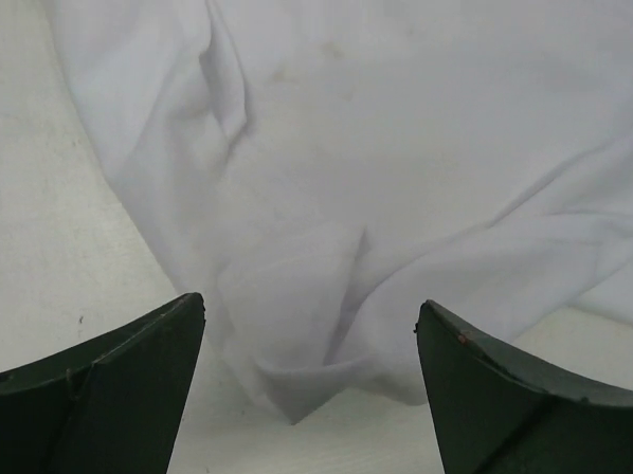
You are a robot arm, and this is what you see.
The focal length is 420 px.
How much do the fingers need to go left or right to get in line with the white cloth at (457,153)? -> Right by 8.4 cm.
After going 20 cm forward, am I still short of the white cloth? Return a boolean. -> False
